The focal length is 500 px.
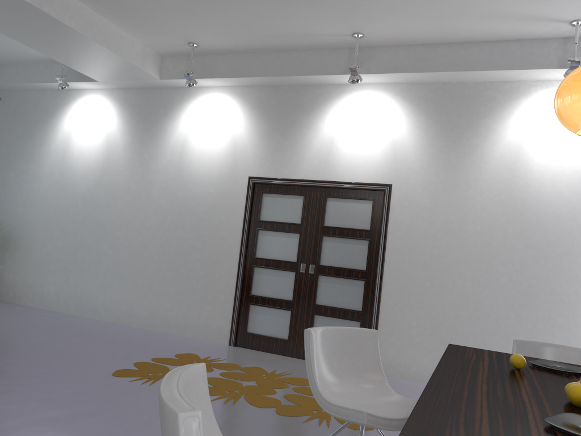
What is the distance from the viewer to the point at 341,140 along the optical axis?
5798mm

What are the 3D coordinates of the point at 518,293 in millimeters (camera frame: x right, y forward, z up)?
(2254, 4966, -742)

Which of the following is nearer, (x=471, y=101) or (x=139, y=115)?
(x=471, y=101)

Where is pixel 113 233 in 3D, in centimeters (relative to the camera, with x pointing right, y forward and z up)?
(-240, 684, -21)

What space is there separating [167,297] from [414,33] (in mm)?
4244

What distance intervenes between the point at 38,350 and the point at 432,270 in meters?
3.98

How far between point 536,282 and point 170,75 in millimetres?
4857

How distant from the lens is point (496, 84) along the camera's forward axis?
206 inches

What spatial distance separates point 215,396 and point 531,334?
3.09m

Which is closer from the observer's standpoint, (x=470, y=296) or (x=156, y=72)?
(x=470, y=296)

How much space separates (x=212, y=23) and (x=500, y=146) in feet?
10.7

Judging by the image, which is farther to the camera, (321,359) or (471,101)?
(471,101)

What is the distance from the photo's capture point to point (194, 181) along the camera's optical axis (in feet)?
21.2

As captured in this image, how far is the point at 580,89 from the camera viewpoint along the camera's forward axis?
2.07 m

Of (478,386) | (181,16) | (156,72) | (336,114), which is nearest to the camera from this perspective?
(478,386)

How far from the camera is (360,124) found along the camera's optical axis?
5.73 metres

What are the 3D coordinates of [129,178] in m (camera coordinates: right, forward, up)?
(-2.19, 6.84, 0.54)

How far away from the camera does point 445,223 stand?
529cm

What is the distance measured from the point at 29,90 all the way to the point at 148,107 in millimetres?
2267

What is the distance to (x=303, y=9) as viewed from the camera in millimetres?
4796

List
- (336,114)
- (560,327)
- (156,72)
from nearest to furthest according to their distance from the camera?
(560,327)
(336,114)
(156,72)

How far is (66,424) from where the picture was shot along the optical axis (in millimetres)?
3079

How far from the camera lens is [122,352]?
5111 millimetres
